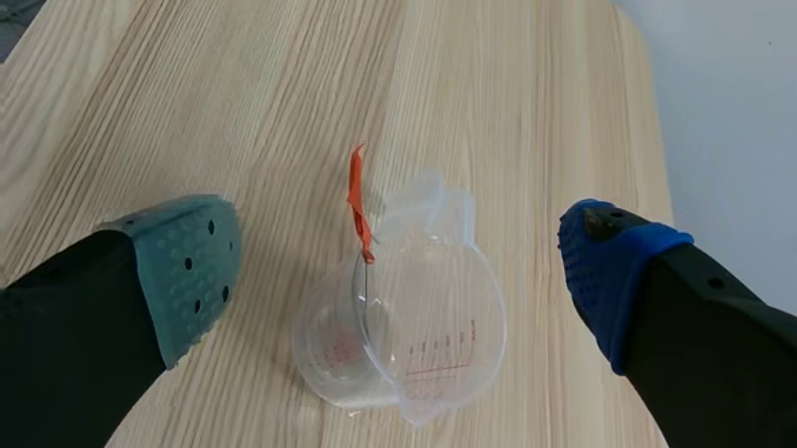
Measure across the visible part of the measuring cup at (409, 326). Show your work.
Physical span ~ 10.9 cm
Endpoints: (344, 406), (476, 247)
Apparent span = sqrt((476 - 344)**2 + (406 - 247)**2) = 207 px
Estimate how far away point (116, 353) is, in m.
0.084
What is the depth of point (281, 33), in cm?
36.6
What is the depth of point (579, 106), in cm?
58.9
